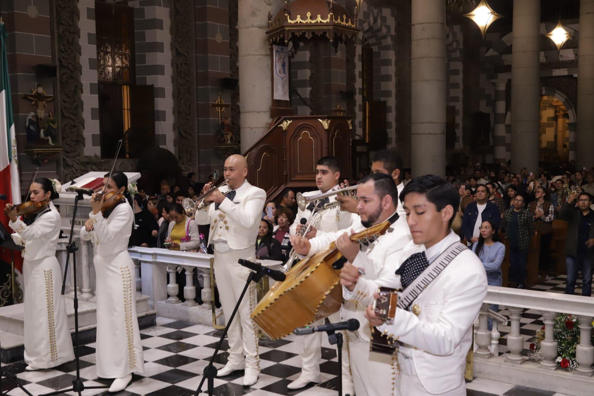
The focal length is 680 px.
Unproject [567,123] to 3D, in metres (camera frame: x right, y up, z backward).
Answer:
(11.45, 3.13, -28.66)

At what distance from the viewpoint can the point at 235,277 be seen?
606 centimetres

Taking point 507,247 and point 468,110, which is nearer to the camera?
point 507,247

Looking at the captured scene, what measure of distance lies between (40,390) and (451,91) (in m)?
23.5

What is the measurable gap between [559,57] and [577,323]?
2213cm

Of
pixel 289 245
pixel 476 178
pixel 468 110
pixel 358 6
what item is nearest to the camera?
pixel 289 245

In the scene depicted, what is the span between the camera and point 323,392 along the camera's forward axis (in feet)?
18.9

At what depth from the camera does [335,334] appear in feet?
9.82

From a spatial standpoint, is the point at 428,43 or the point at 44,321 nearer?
the point at 44,321

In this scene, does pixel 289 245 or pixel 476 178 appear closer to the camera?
pixel 289 245

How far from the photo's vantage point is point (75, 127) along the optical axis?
46.1 feet

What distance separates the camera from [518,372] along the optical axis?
5797 mm

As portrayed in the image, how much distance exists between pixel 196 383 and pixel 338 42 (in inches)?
329

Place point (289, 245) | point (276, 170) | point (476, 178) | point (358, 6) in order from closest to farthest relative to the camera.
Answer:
point (289, 245)
point (276, 170)
point (358, 6)
point (476, 178)

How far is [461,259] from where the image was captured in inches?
116

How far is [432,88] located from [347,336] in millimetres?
11712

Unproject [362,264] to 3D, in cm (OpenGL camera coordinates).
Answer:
(37, -38, -385)

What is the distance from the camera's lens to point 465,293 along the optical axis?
2867 mm

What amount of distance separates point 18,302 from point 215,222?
340 centimetres

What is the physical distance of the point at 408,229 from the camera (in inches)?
158

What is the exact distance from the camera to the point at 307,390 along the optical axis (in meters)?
5.82

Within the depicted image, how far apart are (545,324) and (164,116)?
12029mm

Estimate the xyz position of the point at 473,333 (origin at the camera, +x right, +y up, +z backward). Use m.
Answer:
(1.62, -1.24, -6.18)
